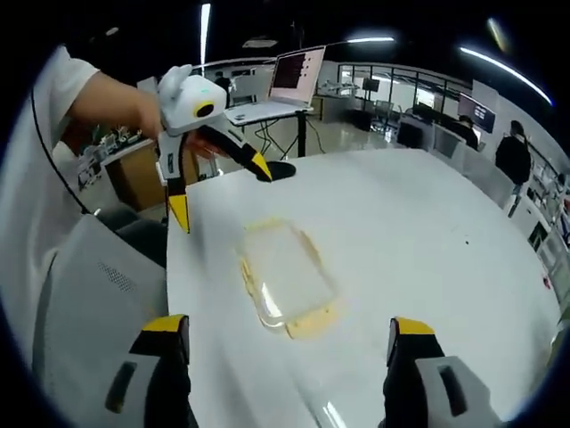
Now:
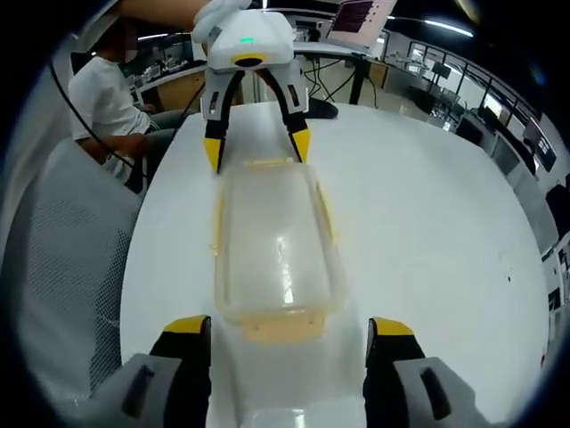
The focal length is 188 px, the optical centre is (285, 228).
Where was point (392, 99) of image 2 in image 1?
[332, 128]
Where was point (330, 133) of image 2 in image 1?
[294, 188]
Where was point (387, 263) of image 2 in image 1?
[362, 265]
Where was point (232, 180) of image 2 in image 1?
[239, 241]
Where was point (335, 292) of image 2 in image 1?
[335, 292]
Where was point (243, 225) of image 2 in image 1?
[260, 270]
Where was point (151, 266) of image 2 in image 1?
[198, 316]
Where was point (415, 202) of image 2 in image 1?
[369, 221]
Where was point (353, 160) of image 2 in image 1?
[317, 206]
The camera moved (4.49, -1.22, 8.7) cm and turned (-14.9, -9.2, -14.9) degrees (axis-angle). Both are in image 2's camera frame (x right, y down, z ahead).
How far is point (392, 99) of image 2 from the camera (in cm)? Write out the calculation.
Match in image 1: (332, 128)
Lens distortion: too large to triangulate
Depth ~ 286.7 cm
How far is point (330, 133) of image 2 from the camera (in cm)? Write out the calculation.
Match in image 1: (294, 188)
Lens distortion: too large to triangulate
Depth ~ 28.8 cm
